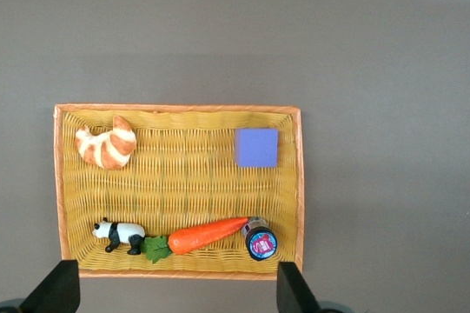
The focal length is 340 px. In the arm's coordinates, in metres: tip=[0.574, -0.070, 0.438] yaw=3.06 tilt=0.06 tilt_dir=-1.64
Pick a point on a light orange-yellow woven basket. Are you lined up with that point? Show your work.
Light orange-yellow woven basket: pixel (182, 180)
Where the gripper would land: (194, 182)
Offset right in the image ≈ -0.021 m
Offset up in the image ≈ 0.004 m
Image right, in the arm's axes = (cos(yaw), sin(yaw)) = (cos(3.06), sin(3.06)) = (-0.997, 0.082)
Image up, in the arm's axes = (-sin(yaw), cos(yaw)) = (-0.082, -0.997)
Move = offset right * image right + offset up * image up = -0.021 * (-0.997, 0.082) + 0.004 * (-0.082, -0.997) = (0.021, -0.006) m
New position = tip + move = (0.574, -0.070) + (0.021, -0.006) = (0.595, -0.076) m
Distance to move = sqrt(0.021^2 + (-0.006)^2) = 0.022 m
Lined up (within 0.02 m)? 0.022 >= 0.02, so no
